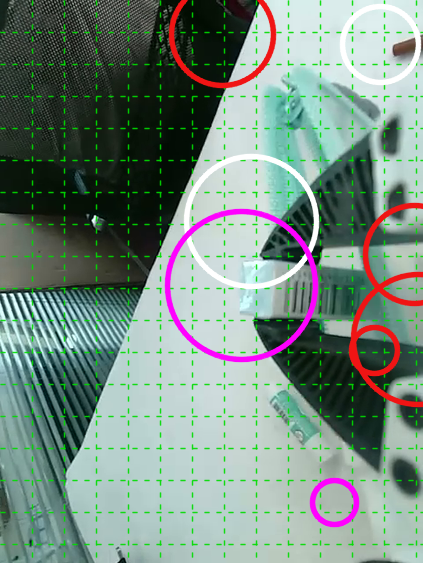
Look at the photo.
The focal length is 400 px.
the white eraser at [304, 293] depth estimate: 0.13 m
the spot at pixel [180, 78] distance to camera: 0.73 m
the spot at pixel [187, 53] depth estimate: 0.72 m
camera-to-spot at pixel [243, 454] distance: 0.41 m
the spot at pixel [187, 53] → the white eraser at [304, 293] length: 0.72 m
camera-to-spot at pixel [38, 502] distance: 0.77 m
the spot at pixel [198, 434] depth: 0.46 m
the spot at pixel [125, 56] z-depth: 0.66 m
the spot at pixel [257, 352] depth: 0.41 m
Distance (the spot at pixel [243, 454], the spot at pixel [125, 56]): 0.62 m
